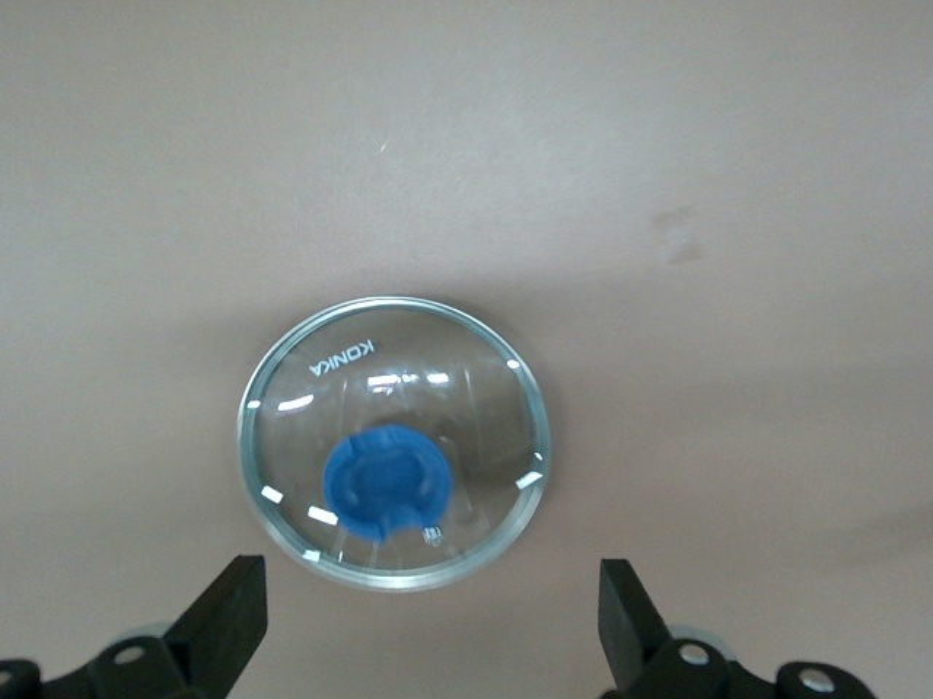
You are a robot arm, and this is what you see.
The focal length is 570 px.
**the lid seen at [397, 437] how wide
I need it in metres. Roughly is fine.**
I'd say 0.17 m.

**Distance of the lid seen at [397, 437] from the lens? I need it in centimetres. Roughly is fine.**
I'd estimate 26 cm.

